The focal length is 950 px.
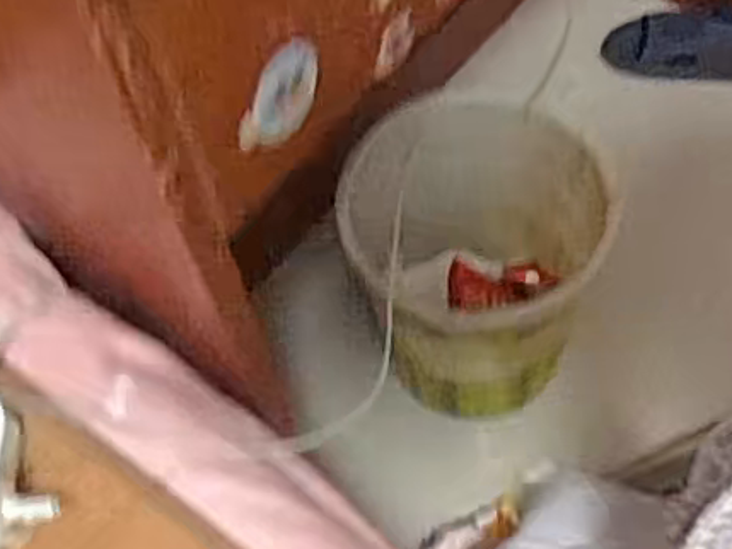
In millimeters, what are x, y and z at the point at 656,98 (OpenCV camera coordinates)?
(387, -236, 1251)

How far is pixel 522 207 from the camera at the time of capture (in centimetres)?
102.4

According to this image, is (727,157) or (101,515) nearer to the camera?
(101,515)

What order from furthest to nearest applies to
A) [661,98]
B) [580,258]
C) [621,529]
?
[661,98], [580,258], [621,529]

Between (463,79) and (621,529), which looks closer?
(621,529)

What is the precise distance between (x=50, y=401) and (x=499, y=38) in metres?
0.902

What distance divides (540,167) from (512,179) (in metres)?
0.032

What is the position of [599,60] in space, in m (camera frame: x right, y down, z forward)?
(0.315, -0.289, 1.268)

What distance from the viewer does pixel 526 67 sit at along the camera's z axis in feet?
4.192

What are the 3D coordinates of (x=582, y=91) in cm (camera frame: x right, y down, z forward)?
(29.1, -24.7, 126.5)

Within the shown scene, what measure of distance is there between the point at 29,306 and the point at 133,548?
0.576ft

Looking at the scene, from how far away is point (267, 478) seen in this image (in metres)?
0.555

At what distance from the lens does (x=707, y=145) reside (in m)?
1.262

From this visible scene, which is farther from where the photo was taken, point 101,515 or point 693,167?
point 693,167

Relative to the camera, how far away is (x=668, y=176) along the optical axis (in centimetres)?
127.4

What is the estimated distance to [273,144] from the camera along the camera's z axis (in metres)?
0.457

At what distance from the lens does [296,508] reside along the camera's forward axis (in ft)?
1.774

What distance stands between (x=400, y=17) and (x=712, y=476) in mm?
354

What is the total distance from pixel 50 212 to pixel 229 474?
0.970 ft

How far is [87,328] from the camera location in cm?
61.2

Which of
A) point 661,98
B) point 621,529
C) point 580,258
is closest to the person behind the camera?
point 621,529

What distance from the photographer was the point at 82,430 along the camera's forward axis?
55.6 cm

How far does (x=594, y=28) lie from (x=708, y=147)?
224mm
